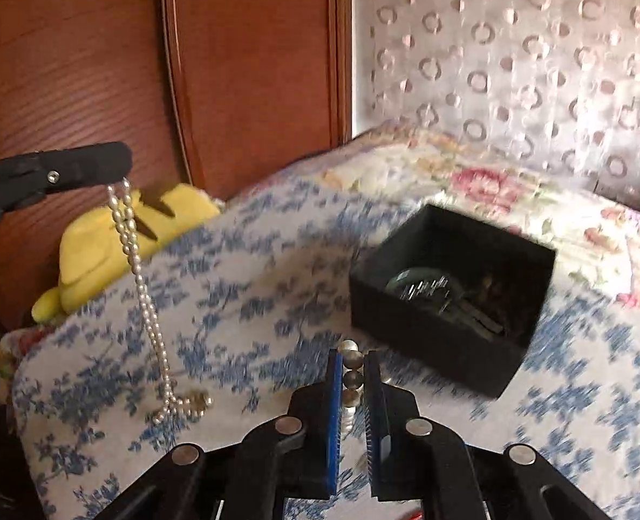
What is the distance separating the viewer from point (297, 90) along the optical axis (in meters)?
1.125

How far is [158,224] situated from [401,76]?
193.6cm

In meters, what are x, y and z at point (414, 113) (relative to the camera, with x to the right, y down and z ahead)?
(0.613, -0.999, 2.020)

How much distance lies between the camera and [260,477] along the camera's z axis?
0.196 feet

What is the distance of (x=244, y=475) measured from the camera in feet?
0.197

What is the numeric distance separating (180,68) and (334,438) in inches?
37.44

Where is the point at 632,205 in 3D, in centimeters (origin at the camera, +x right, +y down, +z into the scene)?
(182.2, -36.5, 129.0)

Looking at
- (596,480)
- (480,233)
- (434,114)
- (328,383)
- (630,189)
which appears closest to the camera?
(328,383)

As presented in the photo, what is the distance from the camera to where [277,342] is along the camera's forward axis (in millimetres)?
253

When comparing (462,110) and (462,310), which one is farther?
(462,110)

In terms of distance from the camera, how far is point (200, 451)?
0.069m

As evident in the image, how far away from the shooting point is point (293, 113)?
45.54 inches

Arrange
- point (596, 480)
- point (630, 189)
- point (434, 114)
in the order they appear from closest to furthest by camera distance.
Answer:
point (596, 480) < point (630, 189) < point (434, 114)

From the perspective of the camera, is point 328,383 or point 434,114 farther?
point 434,114

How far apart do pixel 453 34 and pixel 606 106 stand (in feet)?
3.297

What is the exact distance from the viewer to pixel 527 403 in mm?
183

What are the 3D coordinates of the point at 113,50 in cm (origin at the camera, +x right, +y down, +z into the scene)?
(-52.9, -52.3, 58.5)

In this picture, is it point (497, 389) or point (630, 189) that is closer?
point (497, 389)

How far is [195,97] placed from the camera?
2.677ft

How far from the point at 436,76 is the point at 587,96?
95.3 cm

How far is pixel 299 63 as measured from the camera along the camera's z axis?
1070mm

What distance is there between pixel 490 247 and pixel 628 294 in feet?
2.388

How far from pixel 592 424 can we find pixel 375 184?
3.135 feet
